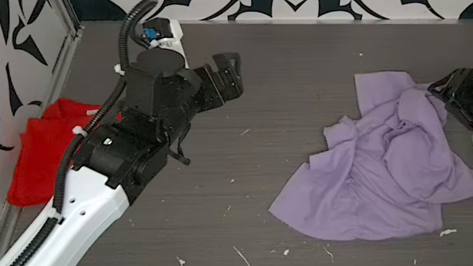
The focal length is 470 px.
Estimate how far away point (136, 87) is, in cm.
53.2
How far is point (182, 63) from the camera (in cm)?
55.5
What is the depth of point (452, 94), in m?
0.77
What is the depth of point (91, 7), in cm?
124.4
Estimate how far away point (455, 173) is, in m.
0.94
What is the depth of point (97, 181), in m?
0.49
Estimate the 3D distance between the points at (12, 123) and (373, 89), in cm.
79.9
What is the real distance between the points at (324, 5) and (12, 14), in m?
0.74
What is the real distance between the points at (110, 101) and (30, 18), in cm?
66.8
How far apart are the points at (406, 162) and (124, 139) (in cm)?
61.1
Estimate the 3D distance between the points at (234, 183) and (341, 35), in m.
0.50
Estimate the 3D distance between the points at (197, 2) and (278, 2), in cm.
21.2
